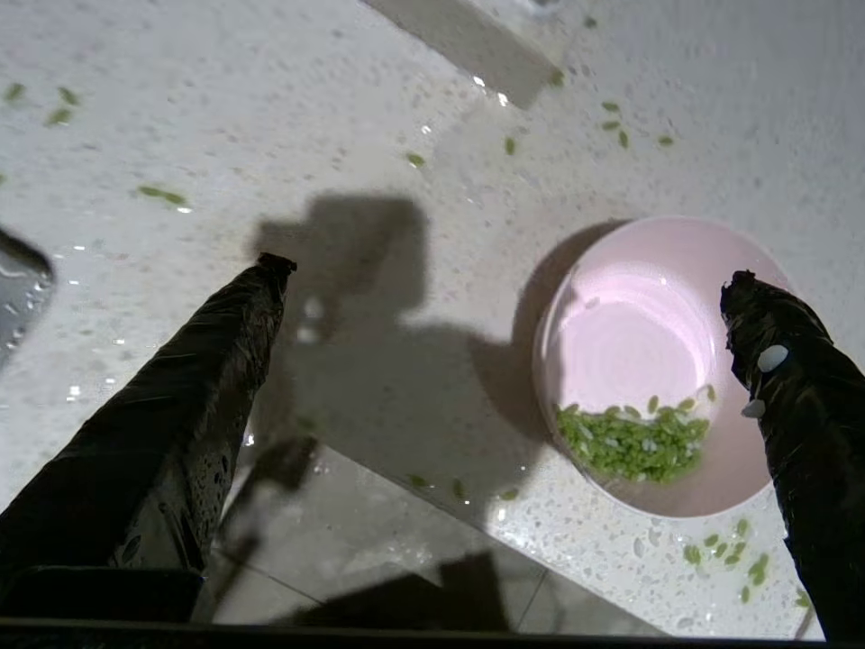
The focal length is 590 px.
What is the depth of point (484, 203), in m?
0.291
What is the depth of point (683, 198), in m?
0.321
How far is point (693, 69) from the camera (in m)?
0.331
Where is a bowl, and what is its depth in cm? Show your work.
Pixel: (632, 330)
Edge pixels: (643, 511), (670, 216)
Span in the image = √((670 - 643)² + (511 - 216)²) = 296 px
Physical span ≈ 14.3 cm
Depth = focal length · physical span / span in the image = 590 · 14.3 / 296 = 28.5 cm
